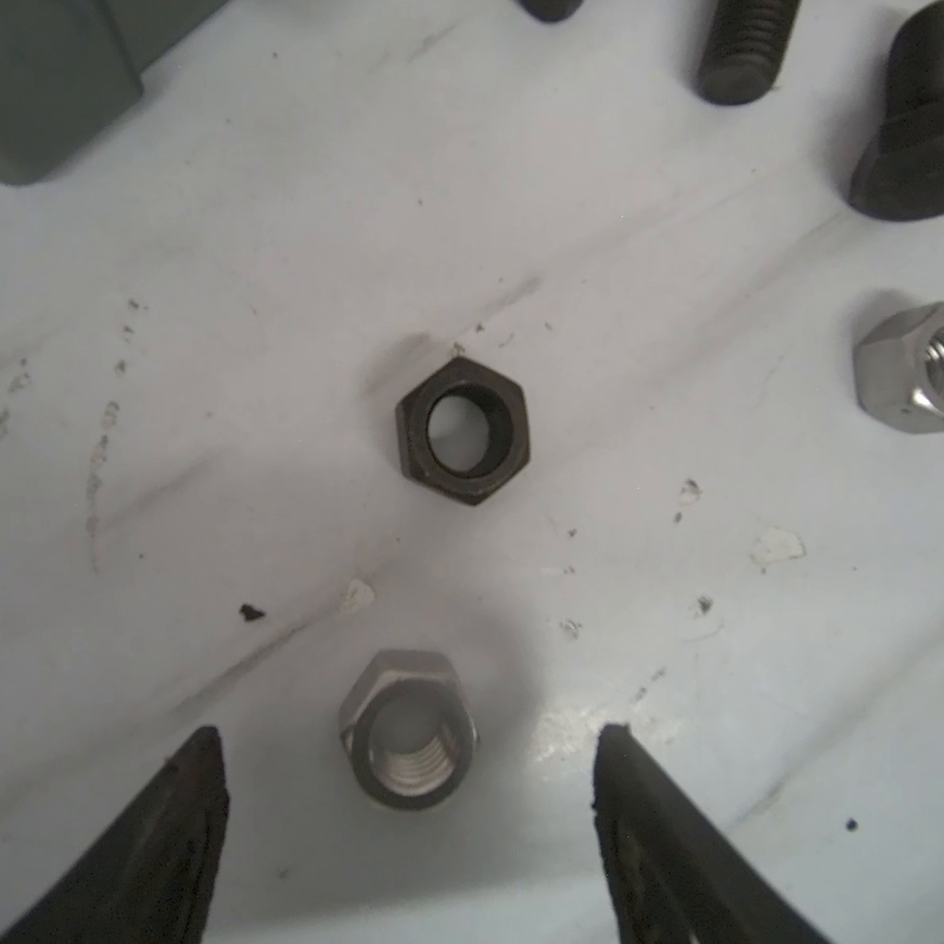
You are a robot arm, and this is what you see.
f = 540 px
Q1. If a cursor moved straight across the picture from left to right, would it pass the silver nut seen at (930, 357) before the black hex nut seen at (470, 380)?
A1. no

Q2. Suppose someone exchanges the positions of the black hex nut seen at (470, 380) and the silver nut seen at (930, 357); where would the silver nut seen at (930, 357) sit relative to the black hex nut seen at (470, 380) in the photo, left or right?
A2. left

